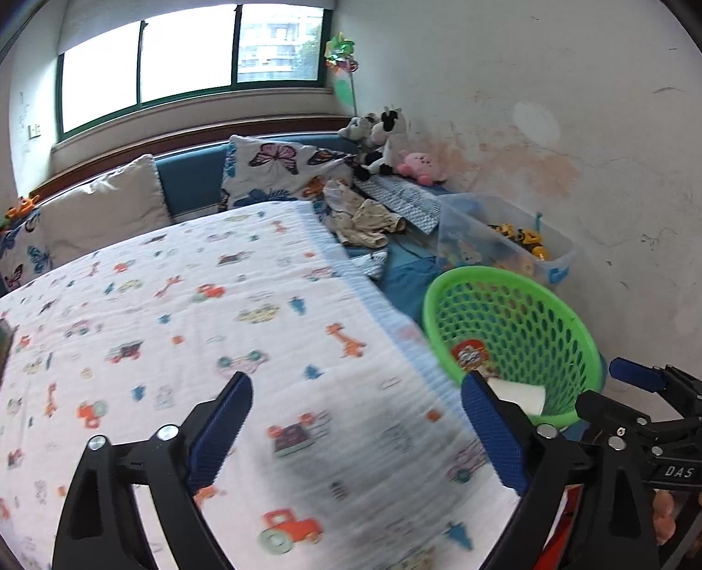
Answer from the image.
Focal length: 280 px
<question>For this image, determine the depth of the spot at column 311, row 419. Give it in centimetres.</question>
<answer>21.4cm</answer>
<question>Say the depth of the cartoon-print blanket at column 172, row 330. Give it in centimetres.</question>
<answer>27.5cm</answer>
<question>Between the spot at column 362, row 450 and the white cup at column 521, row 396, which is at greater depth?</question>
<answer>The white cup at column 521, row 396</answer>
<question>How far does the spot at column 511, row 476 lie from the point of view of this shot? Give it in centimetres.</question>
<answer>5.9cm</answer>
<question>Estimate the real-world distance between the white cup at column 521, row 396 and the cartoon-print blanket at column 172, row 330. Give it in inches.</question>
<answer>17.1in</answer>
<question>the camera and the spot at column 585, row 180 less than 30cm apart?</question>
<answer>No</answer>
